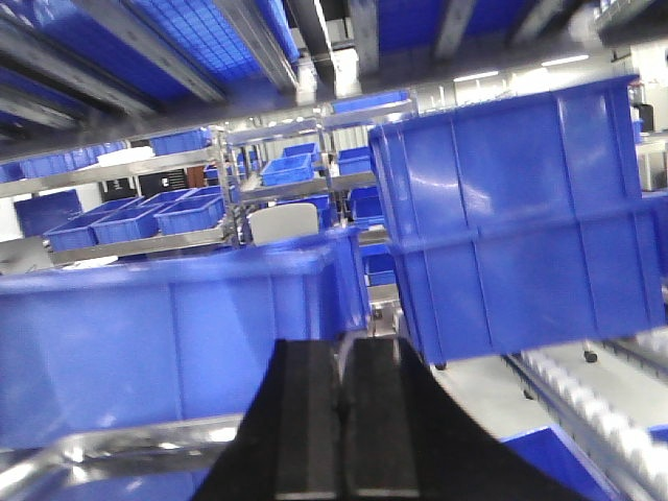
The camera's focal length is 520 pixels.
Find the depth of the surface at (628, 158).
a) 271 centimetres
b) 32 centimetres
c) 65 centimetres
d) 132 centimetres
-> c
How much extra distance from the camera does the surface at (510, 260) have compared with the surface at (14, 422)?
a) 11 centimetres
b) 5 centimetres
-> a
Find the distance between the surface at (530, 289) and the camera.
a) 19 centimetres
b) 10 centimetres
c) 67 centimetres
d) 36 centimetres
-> c
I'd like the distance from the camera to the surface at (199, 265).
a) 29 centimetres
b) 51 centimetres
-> b
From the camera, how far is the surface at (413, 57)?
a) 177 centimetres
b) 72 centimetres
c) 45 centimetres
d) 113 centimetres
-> d
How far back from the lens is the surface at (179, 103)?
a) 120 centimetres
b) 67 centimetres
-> a
